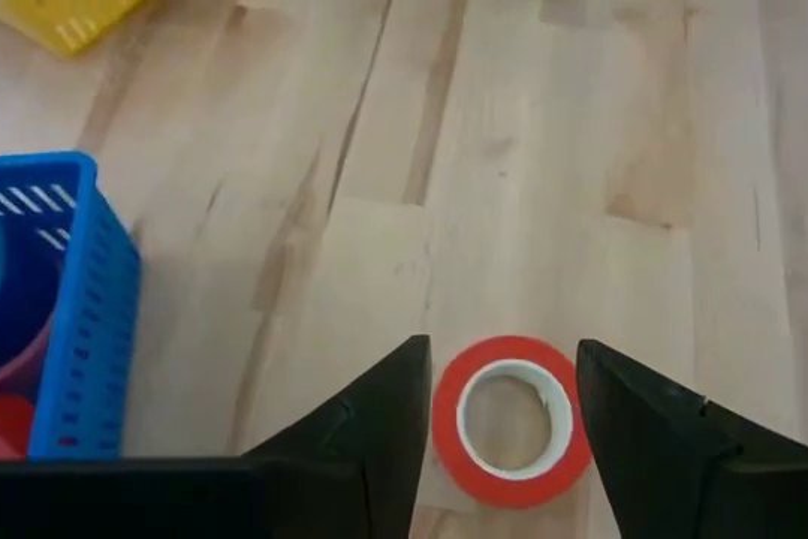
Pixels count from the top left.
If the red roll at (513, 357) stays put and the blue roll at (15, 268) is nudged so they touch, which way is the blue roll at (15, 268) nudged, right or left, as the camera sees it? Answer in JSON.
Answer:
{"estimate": "right"}
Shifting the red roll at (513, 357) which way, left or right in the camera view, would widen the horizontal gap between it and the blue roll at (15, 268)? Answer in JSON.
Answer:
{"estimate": "right"}
